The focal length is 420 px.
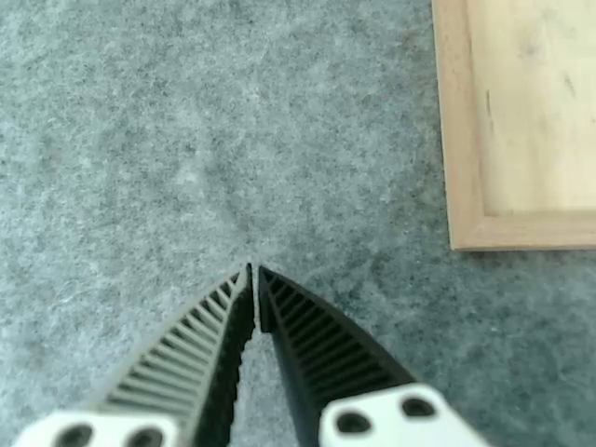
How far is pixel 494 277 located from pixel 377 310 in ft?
0.131

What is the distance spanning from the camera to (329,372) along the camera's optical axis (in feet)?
0.286

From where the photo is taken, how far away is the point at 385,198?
5.93 inches

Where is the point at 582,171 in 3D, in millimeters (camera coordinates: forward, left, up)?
(141, -96, 18)

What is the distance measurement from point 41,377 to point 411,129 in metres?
0.164

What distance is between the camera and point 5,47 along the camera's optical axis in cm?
19.0

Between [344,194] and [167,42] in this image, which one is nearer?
[344,194]

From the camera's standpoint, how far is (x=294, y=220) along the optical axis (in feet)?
0.504

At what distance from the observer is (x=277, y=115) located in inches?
6.44

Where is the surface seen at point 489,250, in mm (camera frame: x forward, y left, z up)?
(142, -65, -9)

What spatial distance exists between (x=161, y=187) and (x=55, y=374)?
0.079 metres

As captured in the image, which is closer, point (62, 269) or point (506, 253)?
point (506, 253)

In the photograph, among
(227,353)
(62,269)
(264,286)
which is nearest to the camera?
(227,353)

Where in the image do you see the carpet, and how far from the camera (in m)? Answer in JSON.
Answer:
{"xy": [187, 140], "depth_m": 0.167}

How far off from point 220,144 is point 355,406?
118 mm

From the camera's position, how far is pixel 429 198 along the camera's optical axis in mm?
148

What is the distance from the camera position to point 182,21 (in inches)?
7.05

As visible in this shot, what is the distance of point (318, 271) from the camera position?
0.487ft
